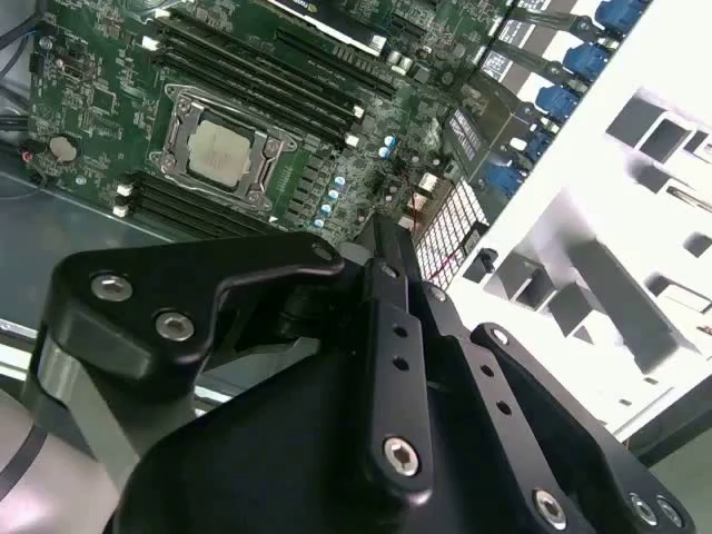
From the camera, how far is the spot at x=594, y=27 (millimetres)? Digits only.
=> 190
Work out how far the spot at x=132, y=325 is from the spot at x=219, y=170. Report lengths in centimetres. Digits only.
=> 29
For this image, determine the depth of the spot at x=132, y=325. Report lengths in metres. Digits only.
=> 0.07
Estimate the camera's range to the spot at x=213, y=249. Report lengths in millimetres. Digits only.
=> 96
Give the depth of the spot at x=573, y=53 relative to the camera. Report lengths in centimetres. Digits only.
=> 19
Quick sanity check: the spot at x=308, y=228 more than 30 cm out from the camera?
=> Yes
